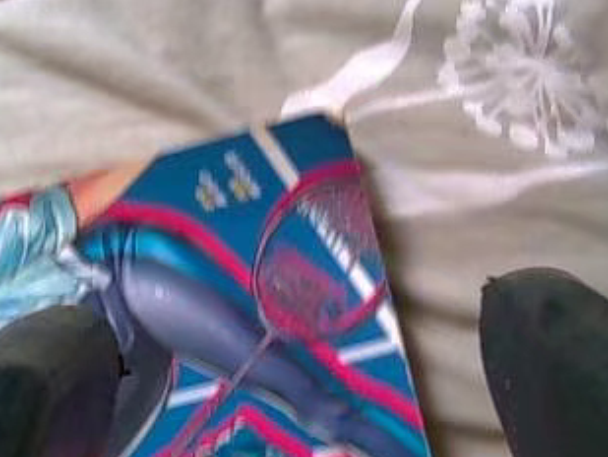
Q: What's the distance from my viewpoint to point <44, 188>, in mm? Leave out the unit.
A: 252
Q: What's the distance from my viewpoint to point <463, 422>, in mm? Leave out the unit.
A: 236
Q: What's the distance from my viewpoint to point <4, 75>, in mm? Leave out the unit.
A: 288
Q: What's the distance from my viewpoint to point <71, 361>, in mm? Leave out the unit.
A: 78
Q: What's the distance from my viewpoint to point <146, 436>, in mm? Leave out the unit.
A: 230
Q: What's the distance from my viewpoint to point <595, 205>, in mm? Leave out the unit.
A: 248
